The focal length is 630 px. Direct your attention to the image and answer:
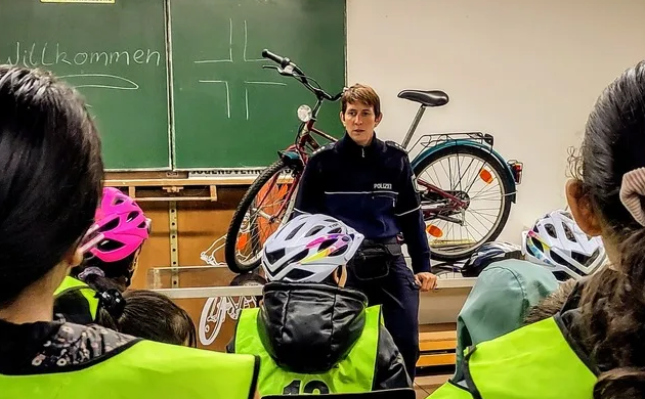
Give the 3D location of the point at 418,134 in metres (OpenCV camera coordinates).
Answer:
(0.63, -0.43, 4.15)

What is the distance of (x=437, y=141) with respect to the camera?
416 cm

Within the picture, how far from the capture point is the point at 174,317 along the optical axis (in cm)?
137

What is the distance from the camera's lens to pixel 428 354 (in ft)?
12.2

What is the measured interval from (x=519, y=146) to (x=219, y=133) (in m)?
2.02

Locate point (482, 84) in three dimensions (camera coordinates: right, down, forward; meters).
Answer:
(1.07, -0.77, 4.24)

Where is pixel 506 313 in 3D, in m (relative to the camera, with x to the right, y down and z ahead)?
(0.32, 0.20, 1.10)

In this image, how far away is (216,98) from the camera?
3.88 meters

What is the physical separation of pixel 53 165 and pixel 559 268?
107 cm

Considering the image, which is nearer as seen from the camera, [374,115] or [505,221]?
[374,115]

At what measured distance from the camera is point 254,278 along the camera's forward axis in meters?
3.14

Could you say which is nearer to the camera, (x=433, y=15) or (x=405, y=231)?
(x=405, y=231)

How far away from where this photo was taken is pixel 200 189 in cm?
386

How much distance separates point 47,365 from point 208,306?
3.30 m

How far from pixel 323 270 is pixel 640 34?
12.6ft

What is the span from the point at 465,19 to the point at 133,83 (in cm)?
217

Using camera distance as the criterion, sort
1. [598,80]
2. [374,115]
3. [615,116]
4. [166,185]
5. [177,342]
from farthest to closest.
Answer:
[598,80] → [166,185] → [374,115] → [177,342] → [615,116]

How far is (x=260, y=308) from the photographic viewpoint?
1467 mm

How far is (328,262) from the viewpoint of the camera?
5.49 feet

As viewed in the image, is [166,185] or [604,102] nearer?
[604,102]

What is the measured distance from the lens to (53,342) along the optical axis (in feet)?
2.35

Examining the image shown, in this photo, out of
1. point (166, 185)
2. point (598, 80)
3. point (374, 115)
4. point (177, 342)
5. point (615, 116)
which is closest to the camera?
point (615, 116)

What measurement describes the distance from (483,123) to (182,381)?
3.80 m
